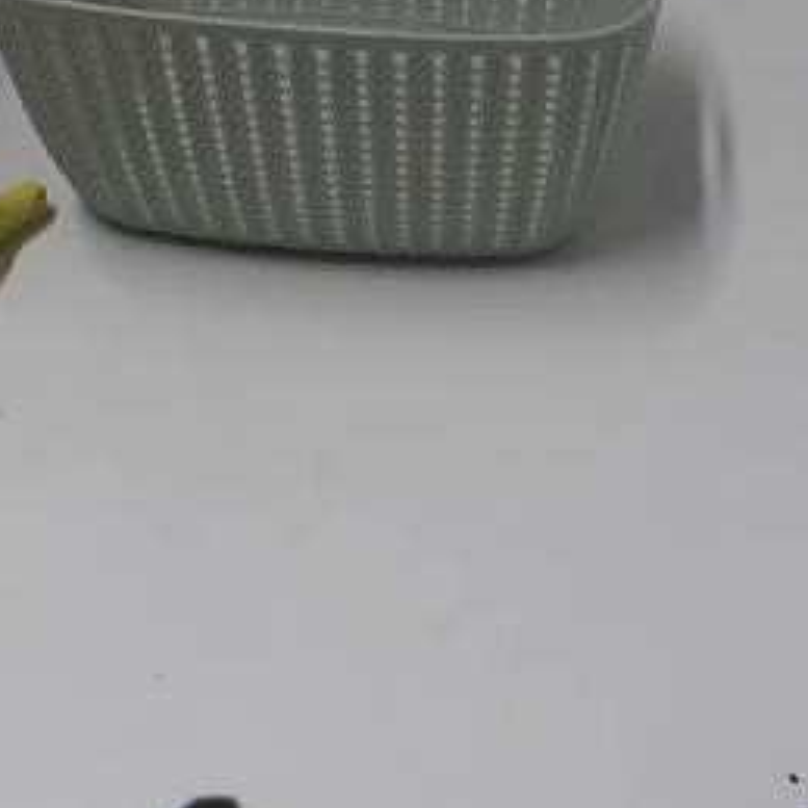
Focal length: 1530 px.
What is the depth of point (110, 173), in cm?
47.1
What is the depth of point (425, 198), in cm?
46.8
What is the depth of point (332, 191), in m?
0.47
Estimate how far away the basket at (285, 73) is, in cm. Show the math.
Real size ≈ 18.2 cm
Opposite edges: (14, 79), (637, 79)
Apparent size = 637 - 14 = 623 px
Distance from the camera = focal length · real size / apparent size = 1530 · 18.2 / 623 = 44.7 cm
